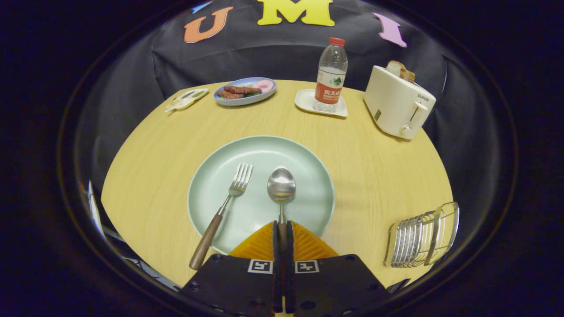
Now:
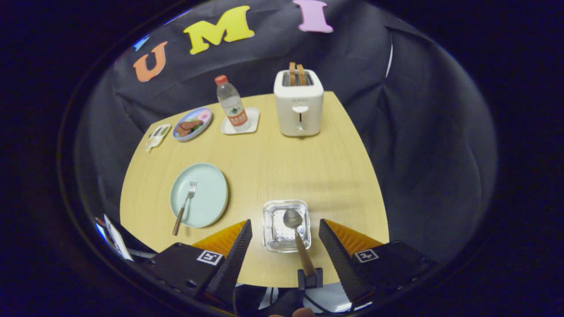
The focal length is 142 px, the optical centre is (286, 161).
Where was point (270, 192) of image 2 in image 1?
[386, 199]
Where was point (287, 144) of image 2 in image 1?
[384, 142]
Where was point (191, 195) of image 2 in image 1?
[237, 191]
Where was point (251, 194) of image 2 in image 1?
[363, 200]
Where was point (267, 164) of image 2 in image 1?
[374, 160]
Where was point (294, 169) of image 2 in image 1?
[403, 172]
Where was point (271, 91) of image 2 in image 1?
hidden
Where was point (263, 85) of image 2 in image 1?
hidden
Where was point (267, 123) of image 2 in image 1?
[356, 113]
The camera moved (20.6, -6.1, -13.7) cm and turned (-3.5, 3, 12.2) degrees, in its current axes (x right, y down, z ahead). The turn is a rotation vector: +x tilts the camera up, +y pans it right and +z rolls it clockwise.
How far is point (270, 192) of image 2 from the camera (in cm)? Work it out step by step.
Match in image 1: (386, 199)
Lens distortion: too large to triangulate
Depth by eye ≈ 33.5 cm
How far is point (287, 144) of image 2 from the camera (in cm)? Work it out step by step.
Match in image 1: (384, 142)
Lens distortion: too large to triangulate
Depth by eye ≈ 41.9 cm
